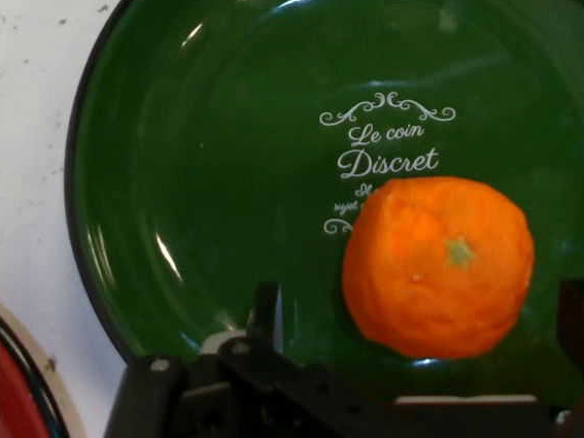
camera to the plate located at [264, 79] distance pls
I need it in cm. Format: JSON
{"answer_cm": 25.9}
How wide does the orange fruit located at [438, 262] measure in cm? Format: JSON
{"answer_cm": 6.2}
